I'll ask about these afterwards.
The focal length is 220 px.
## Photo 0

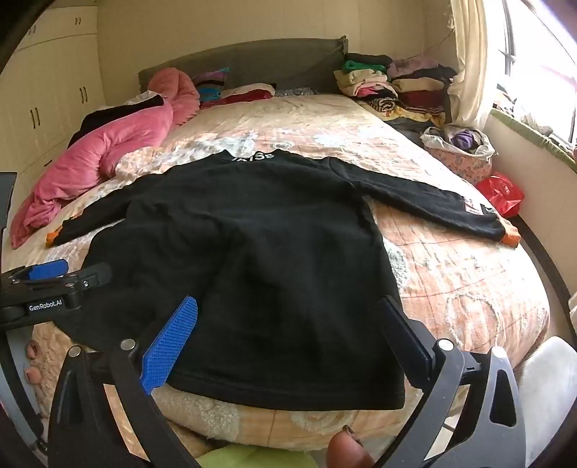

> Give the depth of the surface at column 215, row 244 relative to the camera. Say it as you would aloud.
Twenty-five centimetres.
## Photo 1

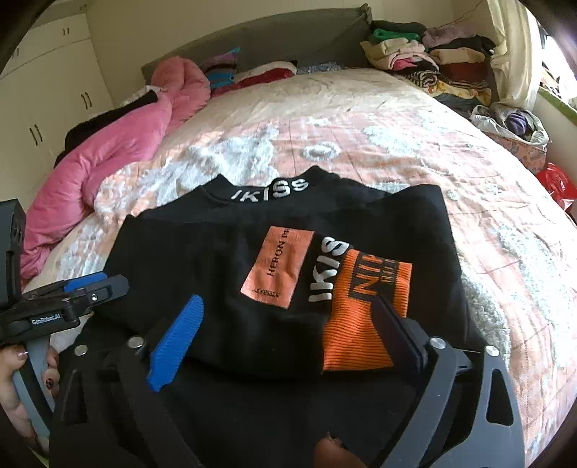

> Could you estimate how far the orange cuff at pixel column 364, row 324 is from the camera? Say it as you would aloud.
Twelve centimetres.
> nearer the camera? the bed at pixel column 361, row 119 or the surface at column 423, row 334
The surface at column 423, row 334.
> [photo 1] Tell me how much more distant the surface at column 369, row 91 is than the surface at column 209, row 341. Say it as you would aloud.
Fifty-one centimetres.
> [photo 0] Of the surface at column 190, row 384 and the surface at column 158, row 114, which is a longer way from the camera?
The surface at column 158, row 114.
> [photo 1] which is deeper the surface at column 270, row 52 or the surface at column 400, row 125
The surface at column 270, row 52.
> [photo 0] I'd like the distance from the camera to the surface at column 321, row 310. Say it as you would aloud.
Nineteen centimetres.
